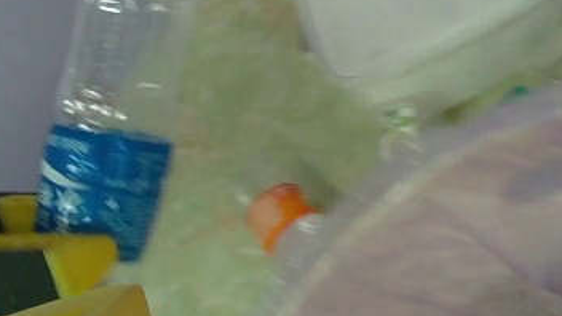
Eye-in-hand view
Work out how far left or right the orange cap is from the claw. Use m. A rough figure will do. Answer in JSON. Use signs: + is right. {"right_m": -0.07}
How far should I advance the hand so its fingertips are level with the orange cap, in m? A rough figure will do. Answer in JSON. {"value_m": 0.34}
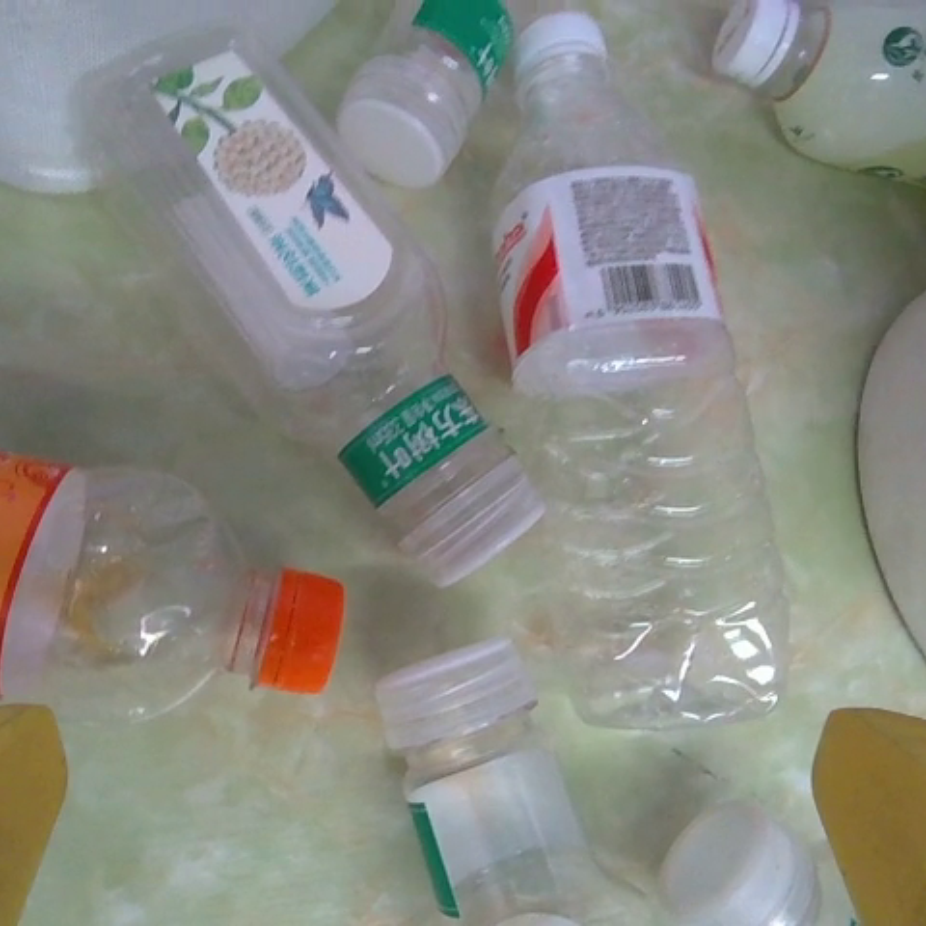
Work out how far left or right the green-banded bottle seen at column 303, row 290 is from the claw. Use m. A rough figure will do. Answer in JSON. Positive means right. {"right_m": -0.03}
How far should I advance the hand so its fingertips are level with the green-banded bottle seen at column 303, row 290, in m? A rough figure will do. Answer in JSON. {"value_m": 0.12}
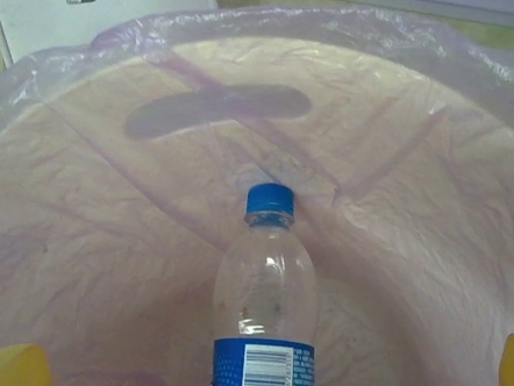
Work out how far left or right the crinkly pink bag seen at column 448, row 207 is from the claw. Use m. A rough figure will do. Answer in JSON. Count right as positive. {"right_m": 0.08}
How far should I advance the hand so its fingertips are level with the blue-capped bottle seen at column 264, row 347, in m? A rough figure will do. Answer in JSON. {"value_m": 0.10}
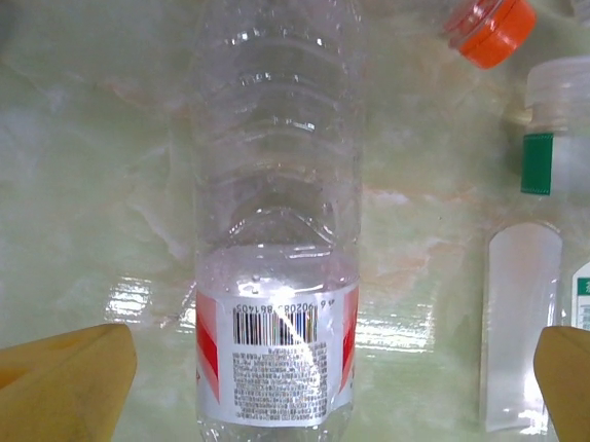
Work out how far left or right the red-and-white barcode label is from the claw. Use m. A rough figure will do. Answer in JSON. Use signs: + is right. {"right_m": -0.02}
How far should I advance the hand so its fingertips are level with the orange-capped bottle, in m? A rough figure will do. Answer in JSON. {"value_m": 0.10}
